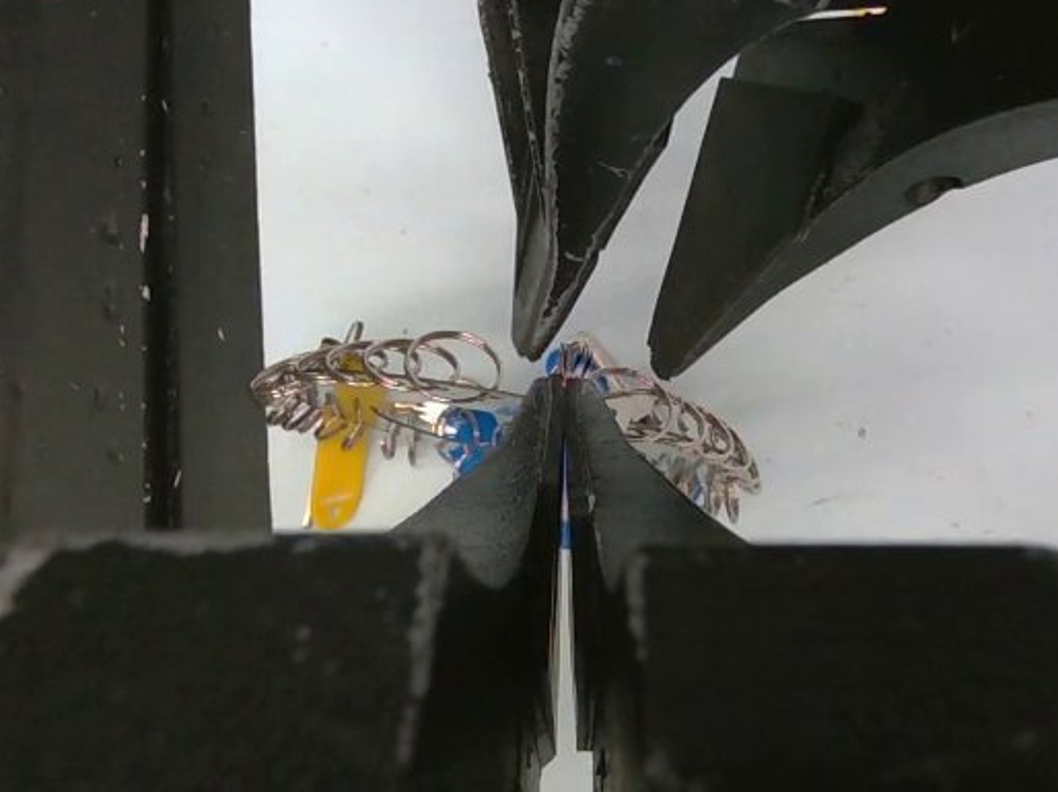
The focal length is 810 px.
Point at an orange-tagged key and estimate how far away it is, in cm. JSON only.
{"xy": [340, 453], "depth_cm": 30.8}
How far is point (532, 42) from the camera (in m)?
0.134
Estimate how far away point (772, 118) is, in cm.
15.0
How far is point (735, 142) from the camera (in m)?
0.162
